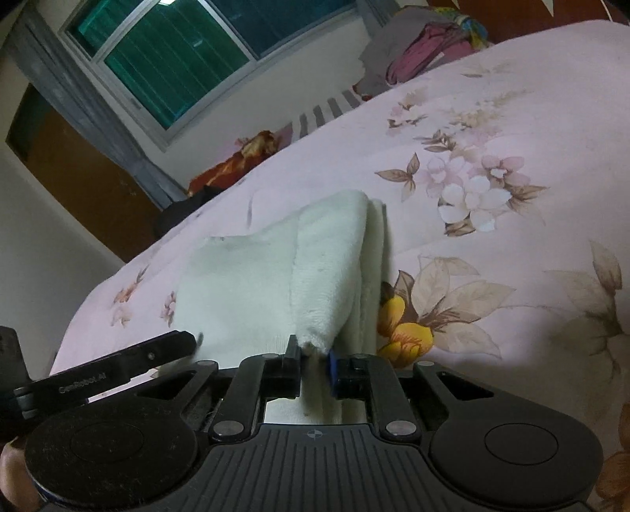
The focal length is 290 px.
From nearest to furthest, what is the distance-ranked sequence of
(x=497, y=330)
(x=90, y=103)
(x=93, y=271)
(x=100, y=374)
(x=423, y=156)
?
(x=497, y=330) → (x=100, y=374) → (x=423, y=156) → (x=90, y=103) → (x=93, y=271)

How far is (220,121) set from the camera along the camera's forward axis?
168.0 centimetres

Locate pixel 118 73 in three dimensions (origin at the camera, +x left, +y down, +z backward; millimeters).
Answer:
(1348, -1391, -1336)

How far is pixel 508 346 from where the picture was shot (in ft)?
0.41

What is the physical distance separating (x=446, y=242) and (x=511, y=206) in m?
0.06

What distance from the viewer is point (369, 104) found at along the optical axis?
0.40 meters

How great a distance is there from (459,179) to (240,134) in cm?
184.6

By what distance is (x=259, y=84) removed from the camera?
152.7 centimetres

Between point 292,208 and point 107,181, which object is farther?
point 107,181

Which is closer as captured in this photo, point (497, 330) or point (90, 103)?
point (497, 330)

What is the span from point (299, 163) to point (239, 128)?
1613 millimetres

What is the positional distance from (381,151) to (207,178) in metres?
1.40

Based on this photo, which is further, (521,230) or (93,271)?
(93,271)

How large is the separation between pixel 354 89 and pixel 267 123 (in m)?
0.60

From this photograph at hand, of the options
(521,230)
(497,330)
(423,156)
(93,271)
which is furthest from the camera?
(93,271)

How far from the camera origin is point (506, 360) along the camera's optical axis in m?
0.12

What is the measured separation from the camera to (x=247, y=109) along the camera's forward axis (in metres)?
1.64

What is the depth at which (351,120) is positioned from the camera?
39.6cm

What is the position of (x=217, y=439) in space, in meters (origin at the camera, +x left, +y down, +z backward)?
(0.020, 0.035, -0.053)

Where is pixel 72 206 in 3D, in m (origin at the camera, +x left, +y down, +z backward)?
(2.140, -0.597, -1.907)

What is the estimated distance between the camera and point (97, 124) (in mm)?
1390

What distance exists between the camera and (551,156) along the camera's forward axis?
16.2 cm

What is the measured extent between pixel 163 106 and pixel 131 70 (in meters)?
0.40
